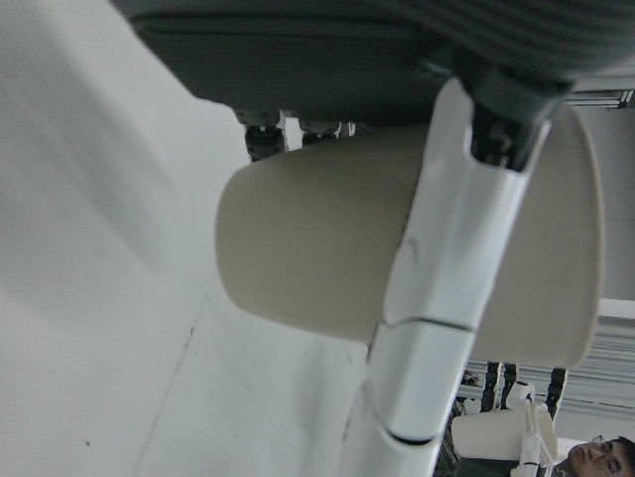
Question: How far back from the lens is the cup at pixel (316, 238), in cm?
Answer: It's roughly 12 centimetres from the lens.

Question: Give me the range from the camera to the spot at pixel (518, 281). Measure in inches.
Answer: It's 4 inches away.

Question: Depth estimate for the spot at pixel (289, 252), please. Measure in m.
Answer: Maybe 0.12 metres.

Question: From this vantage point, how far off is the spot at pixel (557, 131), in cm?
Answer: I'd say 10 centimetres.

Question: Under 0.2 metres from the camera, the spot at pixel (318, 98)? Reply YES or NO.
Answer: YES

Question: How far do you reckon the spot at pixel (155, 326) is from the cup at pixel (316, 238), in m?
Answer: Just about 0.27 metres.

